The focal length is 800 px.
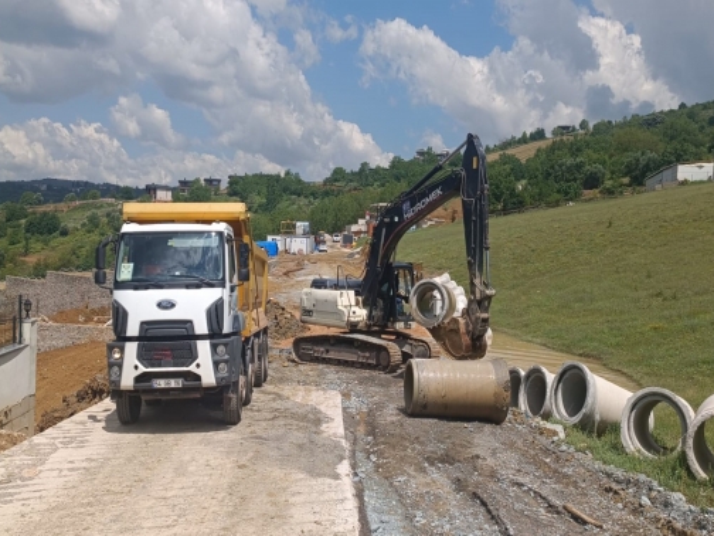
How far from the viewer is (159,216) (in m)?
13.4

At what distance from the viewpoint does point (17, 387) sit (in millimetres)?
18320

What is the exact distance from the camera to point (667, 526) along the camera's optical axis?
336 inches

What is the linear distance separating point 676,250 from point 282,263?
119ft

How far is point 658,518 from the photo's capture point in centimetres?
880

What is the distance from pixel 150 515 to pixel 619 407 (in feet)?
29.1

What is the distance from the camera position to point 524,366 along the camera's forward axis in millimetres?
24502

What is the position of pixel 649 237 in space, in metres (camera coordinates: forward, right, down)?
(47.10, 17.38, -1.81)

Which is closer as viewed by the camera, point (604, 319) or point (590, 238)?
point (604, 319)

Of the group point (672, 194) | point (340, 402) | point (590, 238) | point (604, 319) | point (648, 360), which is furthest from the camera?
point (672, 194)

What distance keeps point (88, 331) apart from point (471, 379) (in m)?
22.5

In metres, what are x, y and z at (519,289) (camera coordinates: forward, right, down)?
(42.64, 8.71, 1.18)

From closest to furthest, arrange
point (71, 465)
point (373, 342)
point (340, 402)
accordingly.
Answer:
point (71, 465)
point (340, 402)
point (373, 342)

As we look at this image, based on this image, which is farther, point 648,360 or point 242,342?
point 648,360

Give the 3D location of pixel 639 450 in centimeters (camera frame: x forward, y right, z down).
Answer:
(1199, 428, 275)

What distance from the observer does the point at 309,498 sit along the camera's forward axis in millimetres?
8896

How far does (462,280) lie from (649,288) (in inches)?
552

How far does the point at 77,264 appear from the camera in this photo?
74.9 metres

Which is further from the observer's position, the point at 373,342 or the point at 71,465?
the point at 373,342

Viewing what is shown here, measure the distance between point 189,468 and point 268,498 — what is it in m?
1.63

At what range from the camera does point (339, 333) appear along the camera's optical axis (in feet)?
69.2

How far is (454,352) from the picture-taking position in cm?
1681

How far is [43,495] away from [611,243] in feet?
144
